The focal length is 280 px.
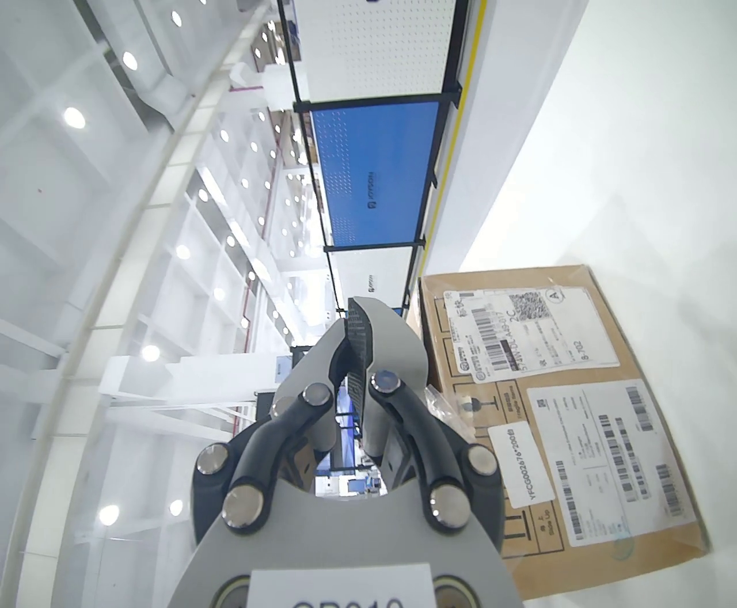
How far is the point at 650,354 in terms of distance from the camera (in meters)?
0.20

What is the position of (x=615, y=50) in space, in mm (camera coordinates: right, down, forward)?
(200, -197, 187)

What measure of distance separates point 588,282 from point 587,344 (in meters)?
0.06

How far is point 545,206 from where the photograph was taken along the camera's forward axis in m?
0.31

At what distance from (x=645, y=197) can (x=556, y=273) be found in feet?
0.29

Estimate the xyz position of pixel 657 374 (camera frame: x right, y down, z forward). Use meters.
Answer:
(0.222, 0.054, 0.192)

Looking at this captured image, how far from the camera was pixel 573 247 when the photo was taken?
270 mm

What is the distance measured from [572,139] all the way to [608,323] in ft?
0.59

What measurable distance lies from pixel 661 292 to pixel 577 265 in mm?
80

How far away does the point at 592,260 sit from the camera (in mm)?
247

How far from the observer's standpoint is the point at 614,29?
0.18 meters

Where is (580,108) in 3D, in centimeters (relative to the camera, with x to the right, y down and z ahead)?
(20.3, -17.8, 23.5)

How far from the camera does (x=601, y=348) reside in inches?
8.73

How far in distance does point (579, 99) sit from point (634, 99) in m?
0.06

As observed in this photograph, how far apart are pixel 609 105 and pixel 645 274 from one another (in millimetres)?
141

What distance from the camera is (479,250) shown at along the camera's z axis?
50.9cm

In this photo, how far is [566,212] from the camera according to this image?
275 mm

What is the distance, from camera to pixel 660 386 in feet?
0.62
